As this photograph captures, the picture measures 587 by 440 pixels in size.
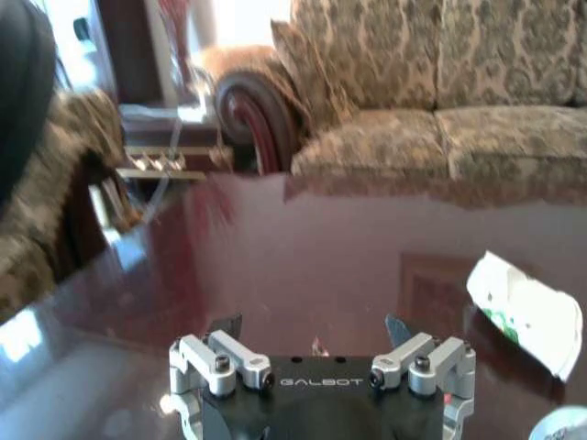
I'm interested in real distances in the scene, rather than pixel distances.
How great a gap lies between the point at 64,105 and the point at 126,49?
1.38m

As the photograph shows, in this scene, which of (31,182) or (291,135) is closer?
(31,182)

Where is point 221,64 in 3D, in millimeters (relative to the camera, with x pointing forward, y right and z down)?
(1489, -384, -610)

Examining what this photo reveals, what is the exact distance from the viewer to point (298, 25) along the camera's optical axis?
1501 millimetres

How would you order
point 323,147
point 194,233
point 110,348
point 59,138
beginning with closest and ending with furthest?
point 110,348, point 194,233, point 59,138, point 323,147

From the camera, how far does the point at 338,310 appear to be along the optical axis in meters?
0.32

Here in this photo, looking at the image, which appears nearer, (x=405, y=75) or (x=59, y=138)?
(x=59, y=138)

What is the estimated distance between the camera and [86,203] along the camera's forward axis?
81.9 cm

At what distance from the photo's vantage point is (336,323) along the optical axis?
0.31m

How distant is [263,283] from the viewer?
36.8 cm

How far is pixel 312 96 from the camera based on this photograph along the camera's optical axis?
1.15 metres

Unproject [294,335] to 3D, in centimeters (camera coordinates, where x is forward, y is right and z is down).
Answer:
(29.6, -0.3, 8.3)

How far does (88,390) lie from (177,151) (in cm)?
120.0

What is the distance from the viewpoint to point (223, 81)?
110.3 cm

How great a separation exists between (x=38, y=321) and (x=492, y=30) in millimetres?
1632

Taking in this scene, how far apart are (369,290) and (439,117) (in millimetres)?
1106

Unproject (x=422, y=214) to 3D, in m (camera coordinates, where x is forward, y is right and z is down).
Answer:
(0.481, 0.202, -0.014)

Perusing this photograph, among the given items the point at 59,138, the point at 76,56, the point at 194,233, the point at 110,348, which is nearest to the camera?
the point at 110,348

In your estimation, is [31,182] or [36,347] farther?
[31,182]

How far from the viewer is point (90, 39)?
1.81m

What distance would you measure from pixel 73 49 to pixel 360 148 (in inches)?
77.82

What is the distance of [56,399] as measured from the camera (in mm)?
263

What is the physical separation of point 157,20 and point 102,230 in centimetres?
167.5
